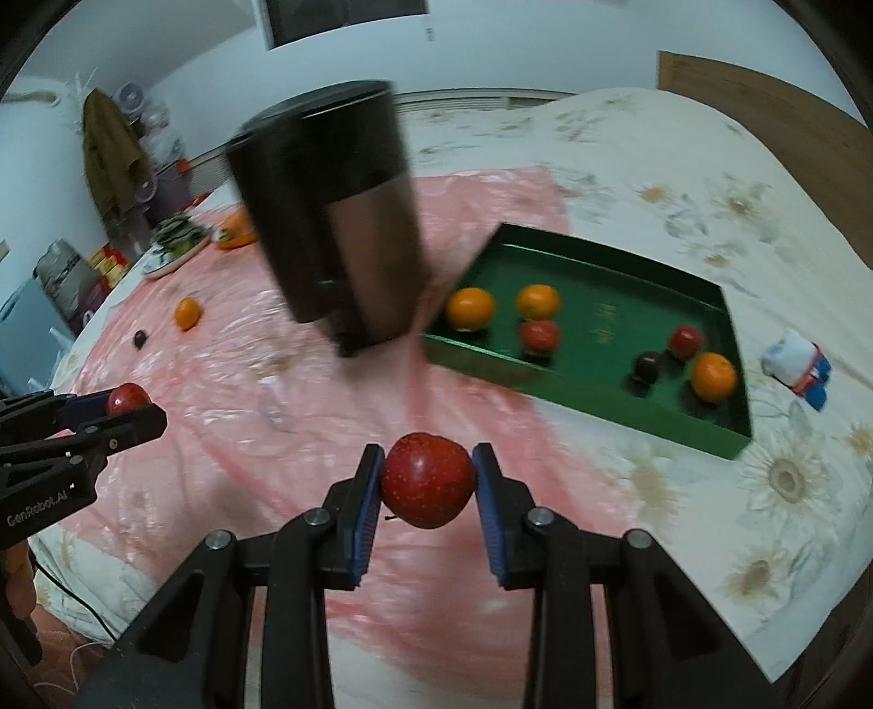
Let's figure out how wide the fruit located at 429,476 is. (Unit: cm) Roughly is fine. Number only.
3
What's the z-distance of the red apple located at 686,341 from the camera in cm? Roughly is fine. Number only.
24
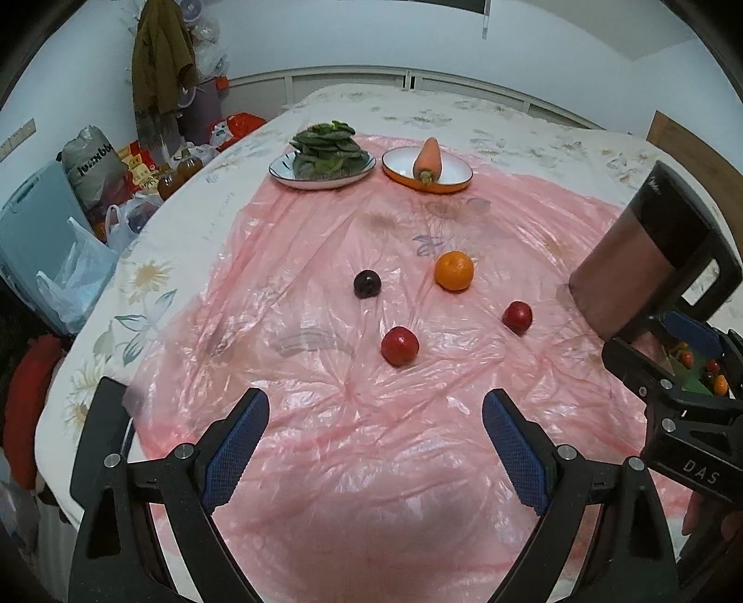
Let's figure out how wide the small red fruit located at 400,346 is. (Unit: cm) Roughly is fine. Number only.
3
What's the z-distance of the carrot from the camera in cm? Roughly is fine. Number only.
41
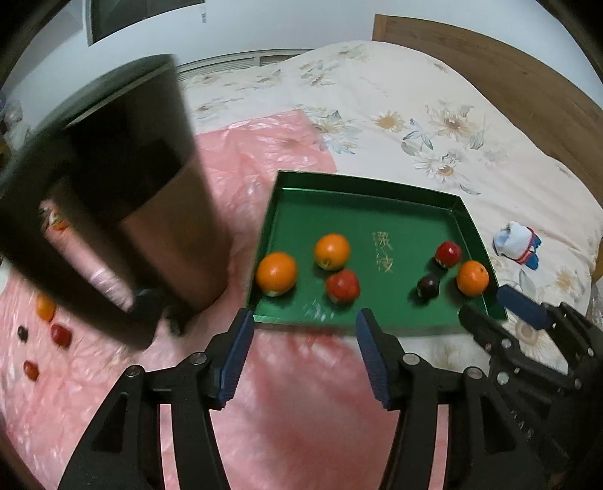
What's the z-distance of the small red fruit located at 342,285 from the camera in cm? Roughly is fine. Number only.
22
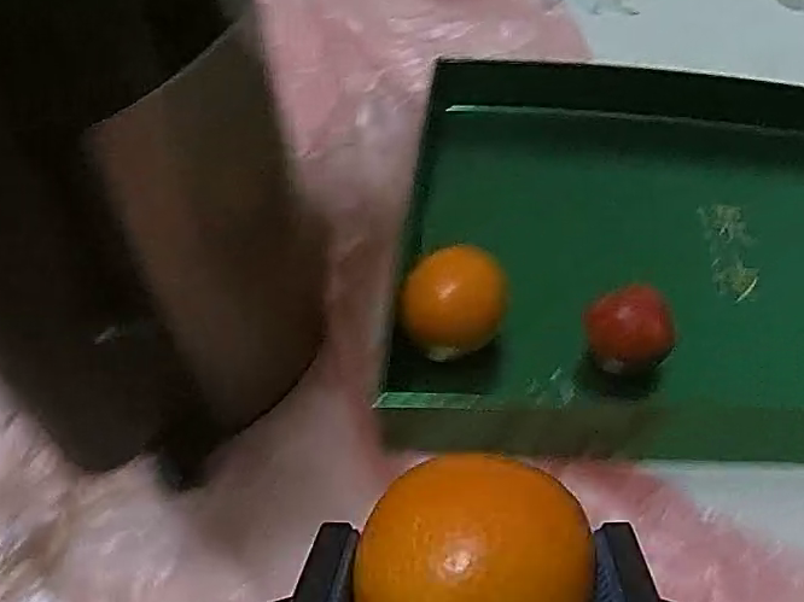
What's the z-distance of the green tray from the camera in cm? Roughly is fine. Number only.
35
